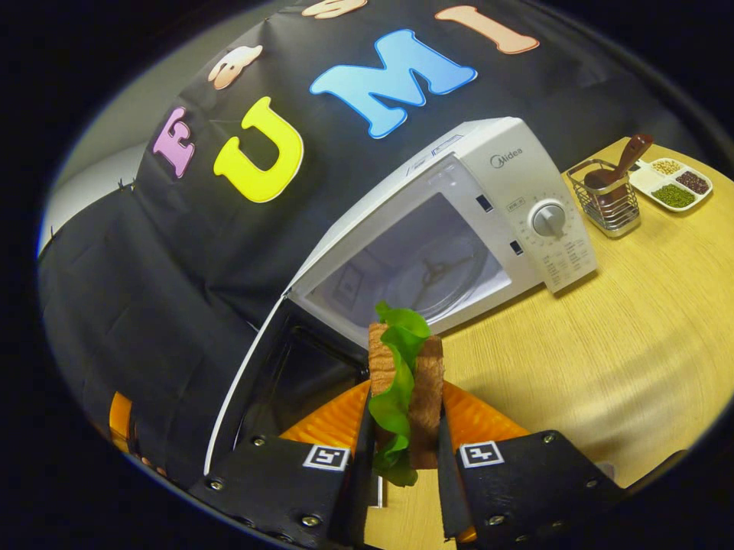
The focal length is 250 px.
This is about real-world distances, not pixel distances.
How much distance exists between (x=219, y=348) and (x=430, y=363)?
1.31 metres

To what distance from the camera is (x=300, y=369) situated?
10.58 inches

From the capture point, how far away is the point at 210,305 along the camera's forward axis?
3.096 feet

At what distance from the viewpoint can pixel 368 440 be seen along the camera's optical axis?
0.264ft

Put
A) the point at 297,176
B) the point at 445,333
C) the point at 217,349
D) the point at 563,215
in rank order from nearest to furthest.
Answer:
the point at 563,215 → the point at 445,333 → the point at 297,176 → the point at 217,349

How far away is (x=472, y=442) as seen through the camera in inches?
2.63

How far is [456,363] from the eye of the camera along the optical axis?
29.2 centimetres

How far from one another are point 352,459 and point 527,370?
0.773ft

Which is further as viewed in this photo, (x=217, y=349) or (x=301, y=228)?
(x=217, y=349)

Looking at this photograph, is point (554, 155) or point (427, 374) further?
point (554, 155)

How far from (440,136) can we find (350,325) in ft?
1.70

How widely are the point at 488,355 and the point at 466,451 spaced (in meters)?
0.24

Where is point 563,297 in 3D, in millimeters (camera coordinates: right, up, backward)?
(241, -31, -230)

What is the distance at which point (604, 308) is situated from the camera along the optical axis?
0.17 meters

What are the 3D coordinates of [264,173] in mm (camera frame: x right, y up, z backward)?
(-309, 332, -615)

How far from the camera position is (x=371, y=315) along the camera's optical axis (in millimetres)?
400

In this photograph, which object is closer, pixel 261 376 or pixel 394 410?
pixel 394 410

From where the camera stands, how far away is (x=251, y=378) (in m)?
0.21

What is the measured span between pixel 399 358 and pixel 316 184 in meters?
0.62

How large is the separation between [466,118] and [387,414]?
64.6cm

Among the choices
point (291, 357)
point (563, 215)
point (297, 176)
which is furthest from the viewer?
point (297, 176)

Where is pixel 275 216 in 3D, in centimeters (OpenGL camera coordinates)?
(-28.0, 19.8, -68.8)

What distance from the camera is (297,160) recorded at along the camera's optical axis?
0.58 meters
